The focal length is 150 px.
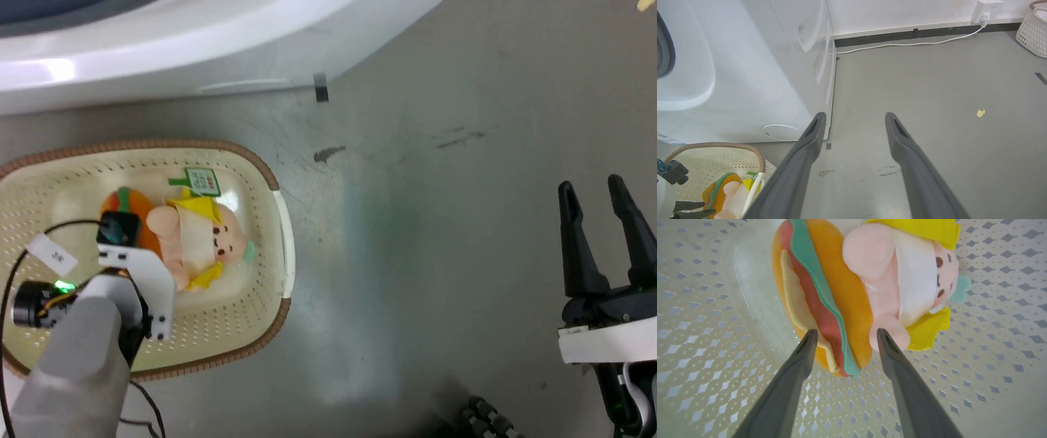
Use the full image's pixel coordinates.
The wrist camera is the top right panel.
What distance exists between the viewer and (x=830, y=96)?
538mm

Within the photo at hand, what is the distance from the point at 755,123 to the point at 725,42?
0.235 meters

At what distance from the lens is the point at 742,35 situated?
0.186m

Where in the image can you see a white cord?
(900, 45)

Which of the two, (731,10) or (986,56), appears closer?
(731,10)

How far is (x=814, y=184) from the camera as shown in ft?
1.386

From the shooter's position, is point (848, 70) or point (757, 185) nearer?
point (757, 185)

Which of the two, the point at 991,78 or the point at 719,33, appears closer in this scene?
the point at 719,33

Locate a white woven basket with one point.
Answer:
[1033, 33]

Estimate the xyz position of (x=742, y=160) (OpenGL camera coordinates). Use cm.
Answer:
(-30.7, -15.3, -41.5)

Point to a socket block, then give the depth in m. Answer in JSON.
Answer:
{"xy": [988, 8], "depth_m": 0.605}

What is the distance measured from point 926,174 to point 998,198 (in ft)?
1.575

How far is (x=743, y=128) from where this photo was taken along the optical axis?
0.400 m

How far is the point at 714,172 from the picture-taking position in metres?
0.447

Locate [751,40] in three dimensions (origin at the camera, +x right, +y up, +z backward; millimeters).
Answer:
(-129, 87, -191)

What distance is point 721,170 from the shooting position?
455mm

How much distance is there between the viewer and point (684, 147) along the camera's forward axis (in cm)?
35.9

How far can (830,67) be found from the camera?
58.8 centimetres

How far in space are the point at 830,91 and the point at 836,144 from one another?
0.663ft

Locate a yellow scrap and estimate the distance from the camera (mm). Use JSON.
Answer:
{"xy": [980, 113], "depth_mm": 481}

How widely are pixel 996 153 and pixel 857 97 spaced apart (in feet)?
1.527
